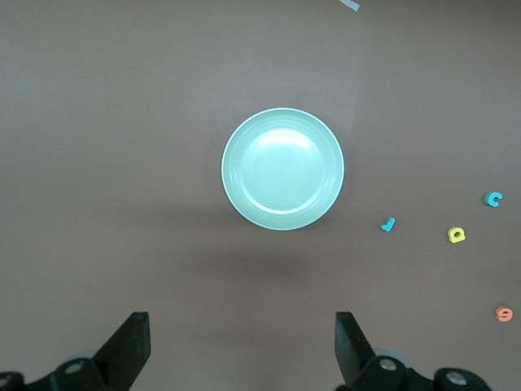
(1) will need to grip the green plate, how wide is it
No need to be exact. Reply in plain English.
Solution: In reality, the green plate is 20cm wide.
